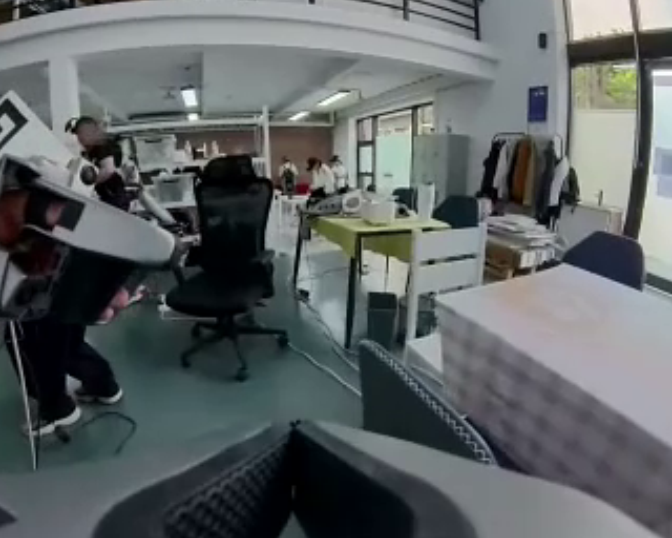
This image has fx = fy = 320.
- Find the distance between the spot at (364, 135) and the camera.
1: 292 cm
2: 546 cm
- 2
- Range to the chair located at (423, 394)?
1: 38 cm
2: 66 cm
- 1
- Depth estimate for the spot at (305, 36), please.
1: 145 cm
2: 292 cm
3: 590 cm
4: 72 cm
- 2
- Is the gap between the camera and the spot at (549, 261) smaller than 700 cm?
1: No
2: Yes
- 2
